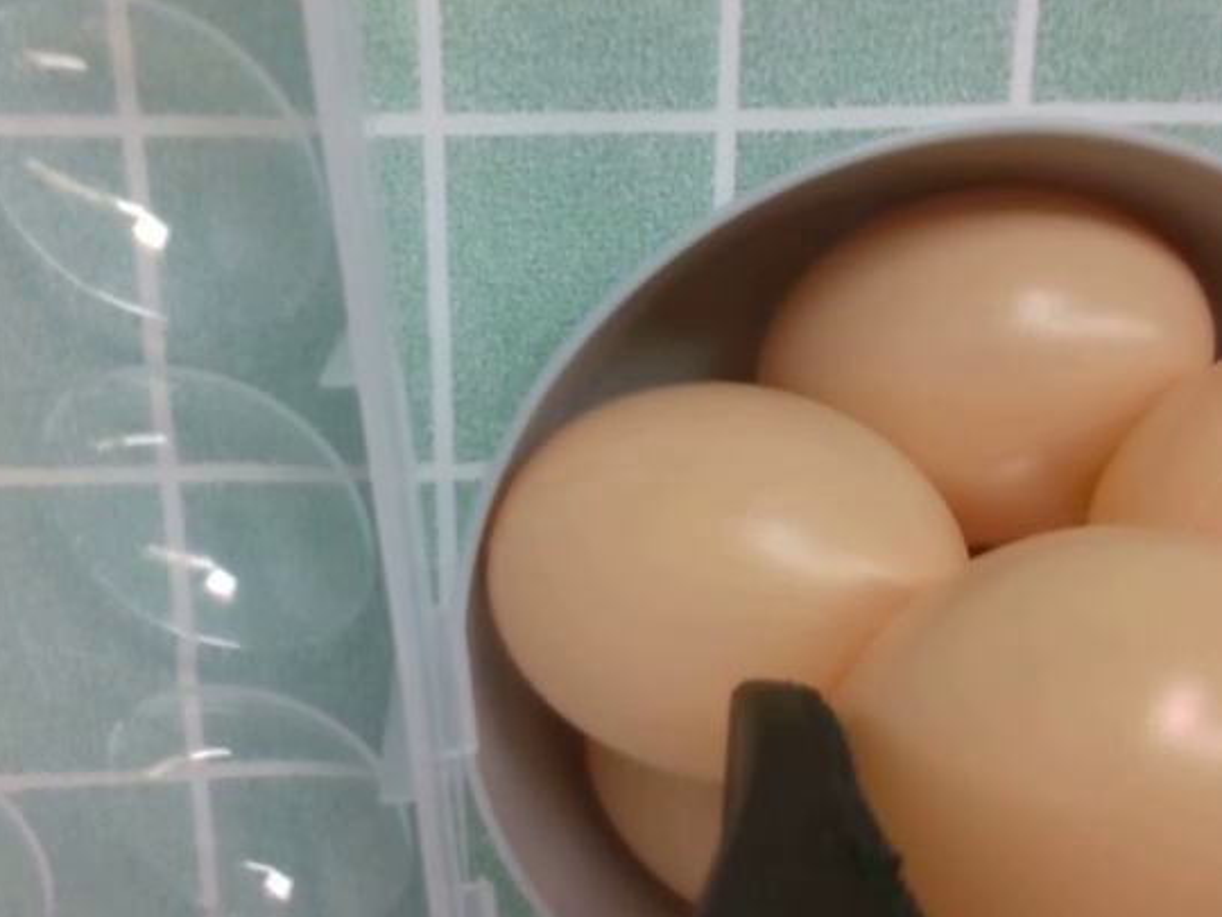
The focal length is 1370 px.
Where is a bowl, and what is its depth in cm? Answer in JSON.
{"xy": [689, 322], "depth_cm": 18.3}
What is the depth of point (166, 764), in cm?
20.6
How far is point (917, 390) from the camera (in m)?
0.16
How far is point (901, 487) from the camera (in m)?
0.15
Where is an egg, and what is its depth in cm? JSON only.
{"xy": [996, 329], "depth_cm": 15.3}
